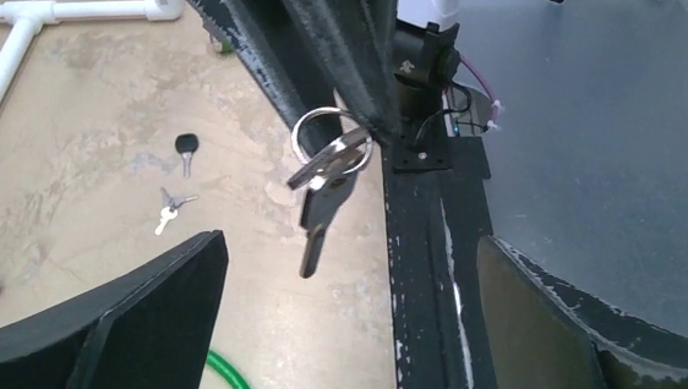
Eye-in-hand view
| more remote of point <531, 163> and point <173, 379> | point <531, 163> |
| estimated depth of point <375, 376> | 48 centimeters |
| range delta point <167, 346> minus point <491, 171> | -49 centimeters |
